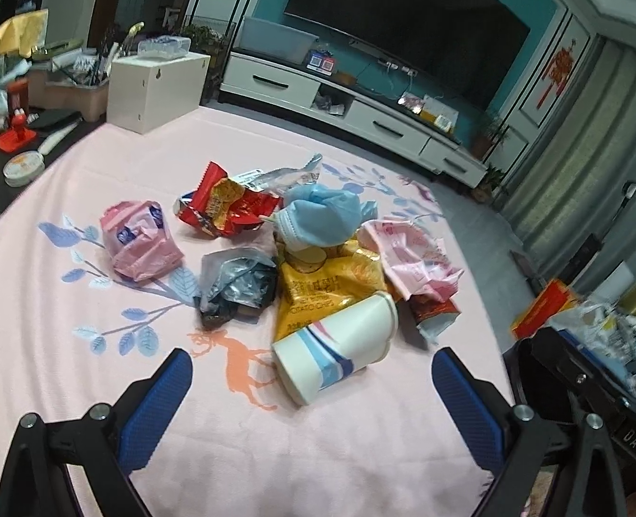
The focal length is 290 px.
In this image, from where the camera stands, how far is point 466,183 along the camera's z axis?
216.6cm

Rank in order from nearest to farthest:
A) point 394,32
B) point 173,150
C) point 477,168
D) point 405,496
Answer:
point 405,496 → point 173,150 → point 394,32 → point 477,168

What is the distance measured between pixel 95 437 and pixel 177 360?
0.05 meters

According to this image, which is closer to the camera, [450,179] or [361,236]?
[361,236]

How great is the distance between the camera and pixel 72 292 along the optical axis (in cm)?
20.2

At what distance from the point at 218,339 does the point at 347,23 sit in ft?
7.16

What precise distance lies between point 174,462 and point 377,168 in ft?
2.20

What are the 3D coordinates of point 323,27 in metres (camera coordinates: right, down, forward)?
(0.050, -1.622, 1.590)

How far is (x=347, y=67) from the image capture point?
1.80 metres

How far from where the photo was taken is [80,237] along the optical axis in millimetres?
242

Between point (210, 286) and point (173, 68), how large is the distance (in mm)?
405

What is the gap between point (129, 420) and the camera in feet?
0.19

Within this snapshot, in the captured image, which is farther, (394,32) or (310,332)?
(394,32)

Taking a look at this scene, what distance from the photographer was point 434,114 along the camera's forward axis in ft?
6.58

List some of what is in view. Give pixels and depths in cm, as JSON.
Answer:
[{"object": "yellow chip bag", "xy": [318, 286], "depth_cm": 27.8}, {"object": "black bag", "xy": [237, 286], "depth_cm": 25.3}, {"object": "white paper cup", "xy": [337, 349], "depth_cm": 21.2}, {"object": "red wrapper", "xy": [223, 200], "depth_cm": 32.6}, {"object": "blue face mask", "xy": [318, 220], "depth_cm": 24.7}, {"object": "white box", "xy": [156, 91], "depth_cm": 37.2}]

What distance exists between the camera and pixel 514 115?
1.95 meters

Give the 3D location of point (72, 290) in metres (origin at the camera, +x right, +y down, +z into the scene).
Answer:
(-0.230, 0.027, 0.203)

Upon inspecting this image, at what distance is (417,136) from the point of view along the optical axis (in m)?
1.91
